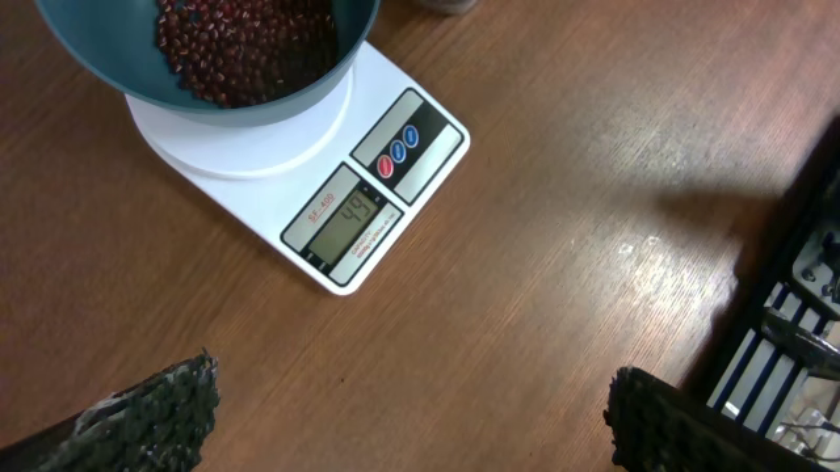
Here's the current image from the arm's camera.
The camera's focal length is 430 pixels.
Query: whats the distance to the scale at [324, 177] from the gripper fingers
(Unit: meters)
Result: 0.217 m.
